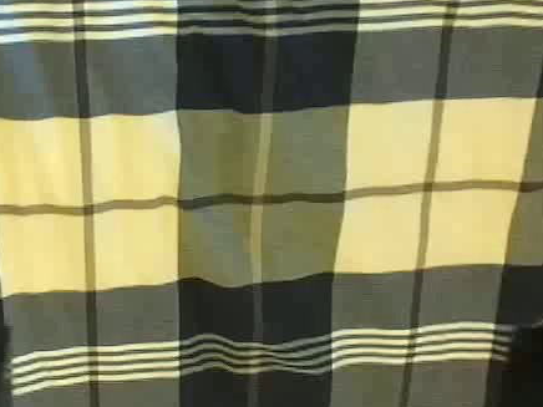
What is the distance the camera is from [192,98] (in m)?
0.74

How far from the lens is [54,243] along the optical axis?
29.64 inches

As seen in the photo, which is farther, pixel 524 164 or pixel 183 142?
pixel 524 164

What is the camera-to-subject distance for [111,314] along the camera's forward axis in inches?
31.51

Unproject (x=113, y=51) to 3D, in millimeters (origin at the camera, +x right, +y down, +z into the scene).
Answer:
(-121, -117, 701)

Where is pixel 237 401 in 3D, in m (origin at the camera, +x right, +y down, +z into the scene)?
(-0.033, 0.192, 0.887)

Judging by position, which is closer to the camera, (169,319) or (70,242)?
(70,242)

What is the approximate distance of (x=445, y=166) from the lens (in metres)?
0.84

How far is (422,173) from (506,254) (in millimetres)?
129

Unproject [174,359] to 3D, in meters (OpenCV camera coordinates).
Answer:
(-0.089, 0.145, 0.843)

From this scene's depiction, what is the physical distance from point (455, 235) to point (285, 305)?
6.46 inches

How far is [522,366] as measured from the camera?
0.531ft

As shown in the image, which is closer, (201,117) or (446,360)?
(201,117)

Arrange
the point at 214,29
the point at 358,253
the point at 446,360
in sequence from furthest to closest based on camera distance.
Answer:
the point at 446,360 → the point at 358,253 → the point at 214,29

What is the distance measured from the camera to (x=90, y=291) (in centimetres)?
78.5

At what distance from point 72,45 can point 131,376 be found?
31.9 centimetres

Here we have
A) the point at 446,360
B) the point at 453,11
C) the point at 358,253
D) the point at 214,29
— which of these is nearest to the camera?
the point at 214,29

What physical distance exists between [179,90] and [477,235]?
1.053ft

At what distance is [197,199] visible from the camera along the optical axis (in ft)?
2.56

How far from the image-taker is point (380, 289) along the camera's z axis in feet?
2.89

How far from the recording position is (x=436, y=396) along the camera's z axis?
3.138 feet

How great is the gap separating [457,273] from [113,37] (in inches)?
15.76

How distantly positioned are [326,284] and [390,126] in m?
0.15
